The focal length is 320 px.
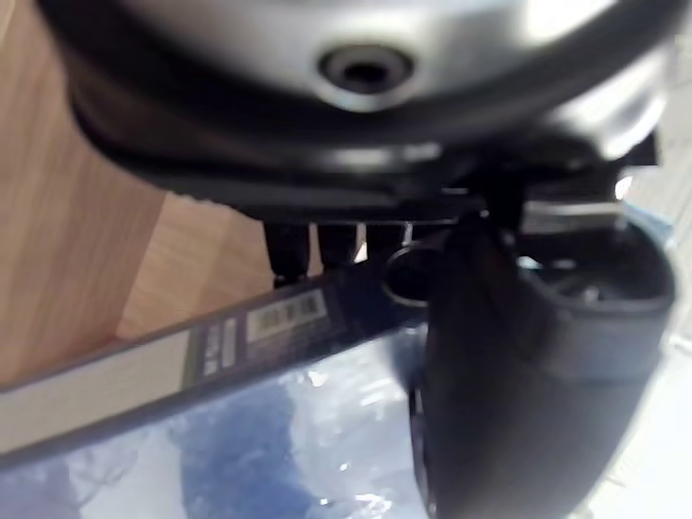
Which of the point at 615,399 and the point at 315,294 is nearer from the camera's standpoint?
the point at 615,399

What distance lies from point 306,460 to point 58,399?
6.9 cm

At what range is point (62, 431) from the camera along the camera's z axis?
0.261 ft

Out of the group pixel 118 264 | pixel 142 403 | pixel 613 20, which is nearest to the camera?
pixel 613 20

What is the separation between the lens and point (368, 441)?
94mm

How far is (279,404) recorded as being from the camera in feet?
0.267

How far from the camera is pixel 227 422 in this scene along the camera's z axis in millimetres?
81

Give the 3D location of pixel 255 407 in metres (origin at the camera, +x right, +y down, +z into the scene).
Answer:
(-0.026, 0.031, 0.080)

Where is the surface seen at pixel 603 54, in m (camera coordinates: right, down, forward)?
(0.030, -0.028, 0.038)

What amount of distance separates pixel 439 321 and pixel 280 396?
1.74 inches

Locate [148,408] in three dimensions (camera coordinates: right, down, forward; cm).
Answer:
(-5.1, 3.0, 7.9)

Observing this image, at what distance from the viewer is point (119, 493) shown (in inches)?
3.42

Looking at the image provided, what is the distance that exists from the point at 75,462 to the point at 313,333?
6.6 cm

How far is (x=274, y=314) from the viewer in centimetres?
8.9

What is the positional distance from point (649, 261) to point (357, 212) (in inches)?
1.95

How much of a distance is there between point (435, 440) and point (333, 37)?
0.243 feet

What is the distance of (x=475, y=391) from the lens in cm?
5.6

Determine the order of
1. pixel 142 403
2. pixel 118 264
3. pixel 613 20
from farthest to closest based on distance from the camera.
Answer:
pixel 118 264
pixel 142 403
pixel 613 20

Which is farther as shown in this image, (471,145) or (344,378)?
(344,378)

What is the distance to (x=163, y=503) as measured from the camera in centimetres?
9.2

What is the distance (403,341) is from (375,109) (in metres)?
0.051

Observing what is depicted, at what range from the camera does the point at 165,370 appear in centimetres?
8.4

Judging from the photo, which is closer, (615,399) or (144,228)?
(615,399)
